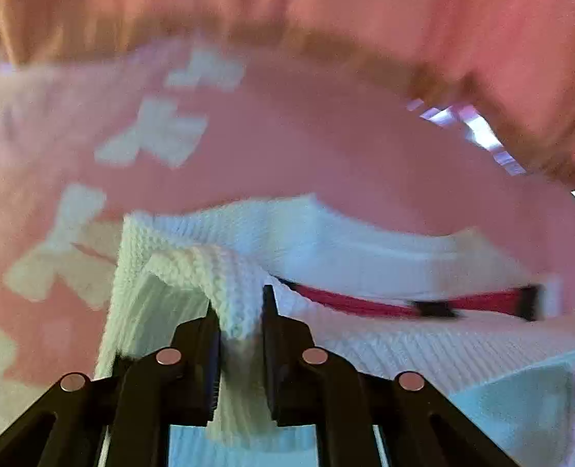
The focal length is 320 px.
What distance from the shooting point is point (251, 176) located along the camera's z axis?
11.55 inches

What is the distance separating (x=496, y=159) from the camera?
46.3 centimetres

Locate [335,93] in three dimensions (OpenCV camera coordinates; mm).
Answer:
(69, -184, 395)

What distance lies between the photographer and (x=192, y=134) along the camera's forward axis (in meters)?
0.300

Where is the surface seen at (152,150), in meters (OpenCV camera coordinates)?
(-0.127, -0.080, 0.278)

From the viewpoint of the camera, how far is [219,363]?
0.301 ft

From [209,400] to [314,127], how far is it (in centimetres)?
33.1

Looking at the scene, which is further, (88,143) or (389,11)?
(389,11)

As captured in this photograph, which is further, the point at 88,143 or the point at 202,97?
the point at 202,97

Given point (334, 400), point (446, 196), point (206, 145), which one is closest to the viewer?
point (334, 400)

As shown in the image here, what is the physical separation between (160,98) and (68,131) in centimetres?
11.0

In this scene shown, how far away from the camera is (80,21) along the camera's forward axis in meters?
0.262

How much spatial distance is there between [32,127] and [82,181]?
109mm

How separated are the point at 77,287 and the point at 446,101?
1.802 feet

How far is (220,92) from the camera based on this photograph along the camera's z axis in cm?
34.1

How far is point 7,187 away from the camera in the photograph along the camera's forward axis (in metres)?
0.207

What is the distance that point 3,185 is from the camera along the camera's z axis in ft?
0.676

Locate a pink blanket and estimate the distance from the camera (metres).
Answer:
[294, 136], 0.336 metres

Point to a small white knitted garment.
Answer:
(397, 342)
